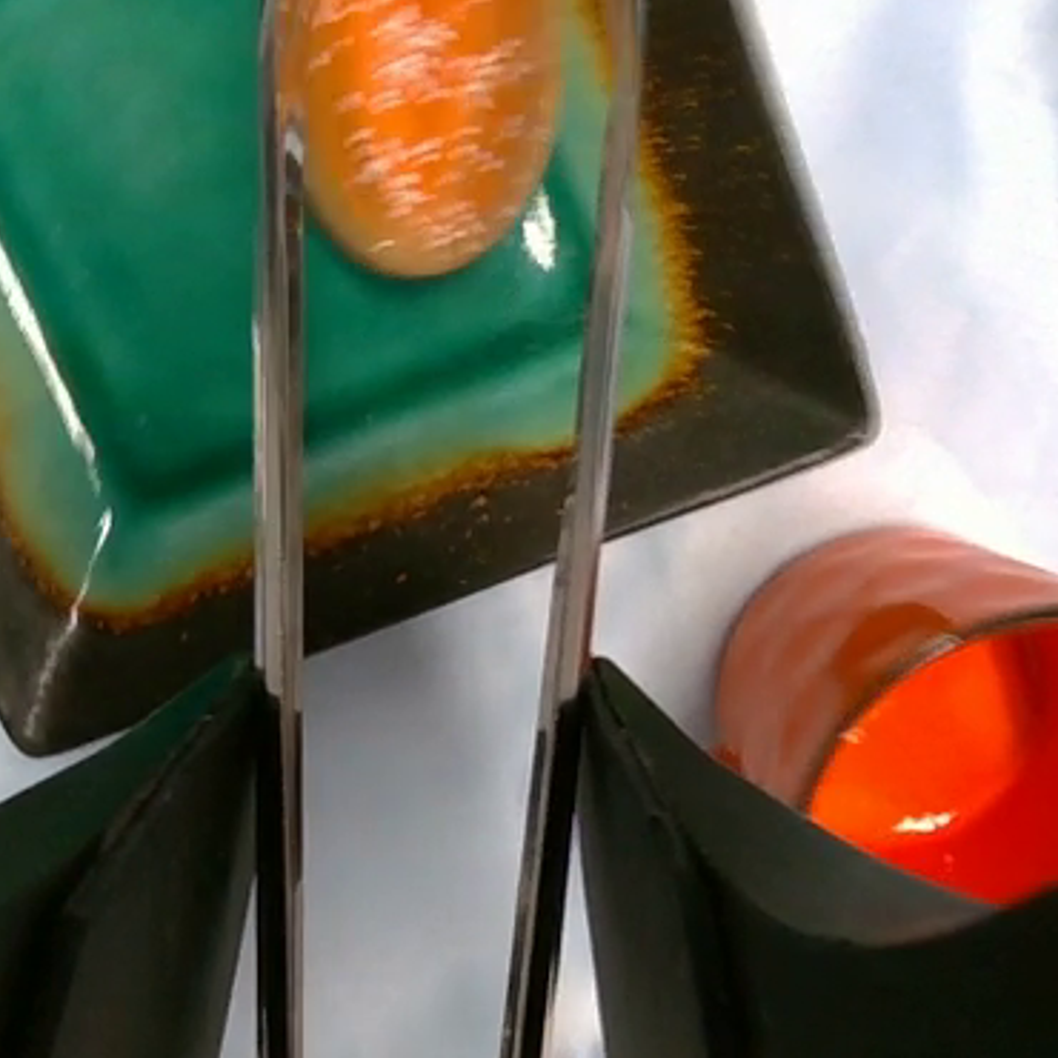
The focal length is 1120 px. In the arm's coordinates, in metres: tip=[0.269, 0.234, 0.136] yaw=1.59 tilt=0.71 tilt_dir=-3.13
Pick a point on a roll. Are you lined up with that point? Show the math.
Roll: at (430, 52)
Where the gripper would land, going straight down: (439, 547)
Gap right in the picture ~ -0.001 m
Gap up in the picture ~ 0.096 m
Picture right, in the arm's axes = (cos(yaw), sin(yaw)) = (cos(1.59), sin(1.59)) = (-0.019, 1.000)
Picture up, in the arm's axes = (-sin(yaw), cos(yaw)) = (-1.000, -0.019)
Move = gap right * picture right + gap up * picture up = -0.001 * (-0.019, 1.000) + 0.096 * (-1.000, -0.019) = (-0.096, -0.003) m
Goal = tip + move = (0.269, 0.234) + (-0.096, -0.003) = (0.173, 0.231) m
Length of the move = sqrt((-0.096)**2 + (-0.003)**2) = 0.096 m
Lined up (within 0.02 m)? 0.096 >= 0.02, so no
